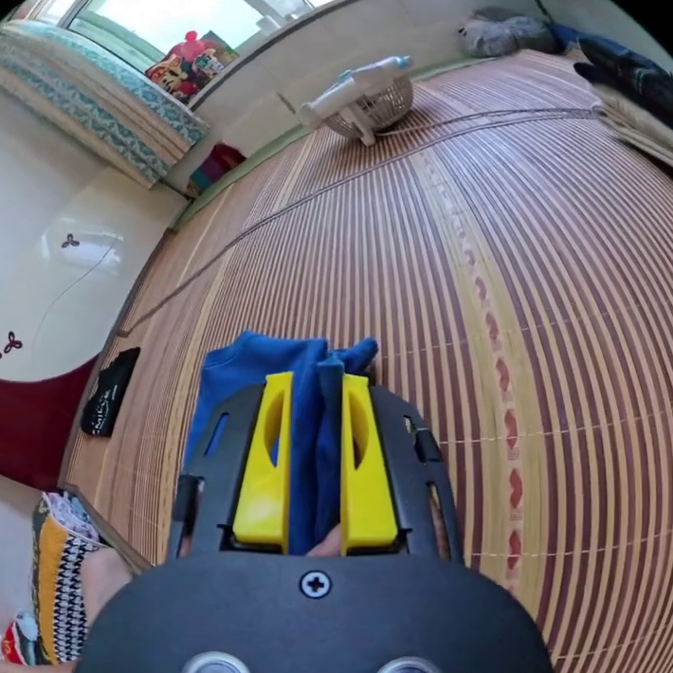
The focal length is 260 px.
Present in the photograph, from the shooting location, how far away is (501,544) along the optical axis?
0.130 m

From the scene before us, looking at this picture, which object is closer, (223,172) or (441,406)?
(441,406)

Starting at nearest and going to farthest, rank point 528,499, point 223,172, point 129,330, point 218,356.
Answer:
point 528,499, point 218,356, point 129,330, point 223,172

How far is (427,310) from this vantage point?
267mm

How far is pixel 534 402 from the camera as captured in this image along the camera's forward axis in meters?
0.170

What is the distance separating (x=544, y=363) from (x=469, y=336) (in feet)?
0.233

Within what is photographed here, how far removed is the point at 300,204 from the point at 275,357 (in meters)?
0.426

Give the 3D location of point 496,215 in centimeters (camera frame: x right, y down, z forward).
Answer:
(18.8, -14.7, 27.2)

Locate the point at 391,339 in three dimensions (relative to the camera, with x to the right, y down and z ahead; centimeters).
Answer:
(5.7, 0.3, 27.4)

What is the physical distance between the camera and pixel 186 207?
1633 millimetres

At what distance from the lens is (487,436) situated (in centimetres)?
18.0

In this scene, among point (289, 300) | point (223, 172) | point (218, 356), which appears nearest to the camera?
point (218, 356)

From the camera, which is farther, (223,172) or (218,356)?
(223,172)

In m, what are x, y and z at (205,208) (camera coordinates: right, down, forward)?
(-0.711, -0.748, 1.308)

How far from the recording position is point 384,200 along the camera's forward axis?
40.9 centimetres

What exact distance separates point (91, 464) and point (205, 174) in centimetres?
181.4

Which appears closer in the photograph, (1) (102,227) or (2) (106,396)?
(2) (106,396)

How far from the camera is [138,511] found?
14.65 inches

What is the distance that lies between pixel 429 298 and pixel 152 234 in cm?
175.9

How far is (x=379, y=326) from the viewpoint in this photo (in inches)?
11.44

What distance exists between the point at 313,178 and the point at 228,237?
0.296 meters

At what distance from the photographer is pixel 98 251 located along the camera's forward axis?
3.491 feet

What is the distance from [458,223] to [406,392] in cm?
21.9
